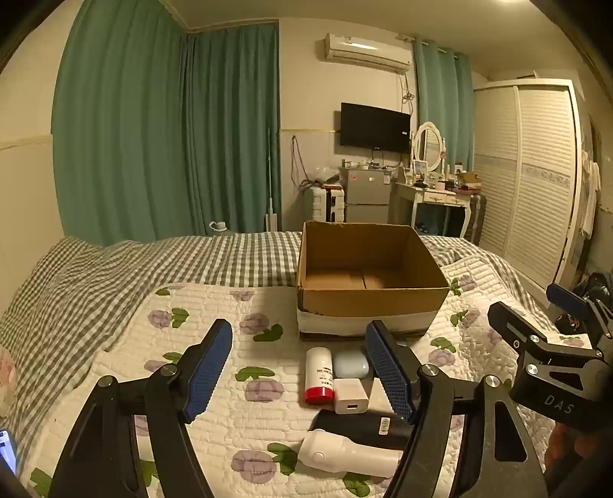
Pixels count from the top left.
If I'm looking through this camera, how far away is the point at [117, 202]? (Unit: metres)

Maybe 1.012 m.

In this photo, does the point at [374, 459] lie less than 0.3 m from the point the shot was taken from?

yes

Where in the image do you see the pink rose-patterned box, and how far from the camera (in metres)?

This photo doesn't show any pink rose-patterned box.

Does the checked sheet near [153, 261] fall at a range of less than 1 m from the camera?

yes

